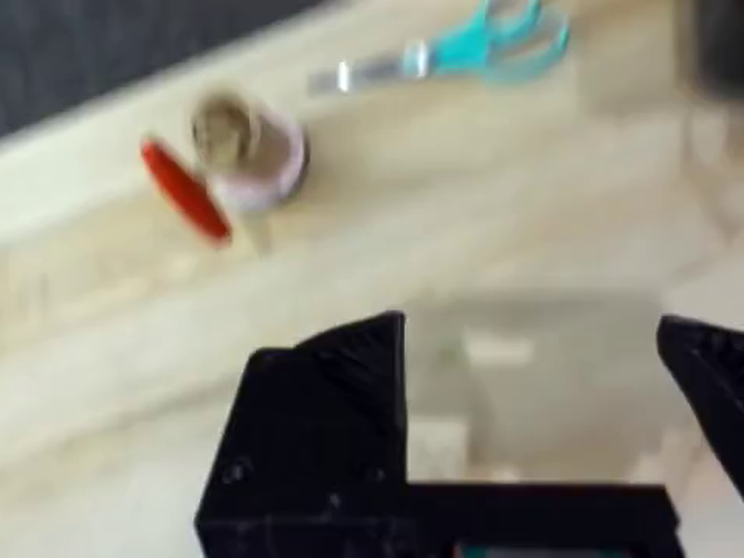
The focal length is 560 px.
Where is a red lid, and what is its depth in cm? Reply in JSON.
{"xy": [182, 189], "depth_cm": 33.3}
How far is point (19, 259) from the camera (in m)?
0.483
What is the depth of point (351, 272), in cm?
43.2
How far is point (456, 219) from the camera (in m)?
0.427
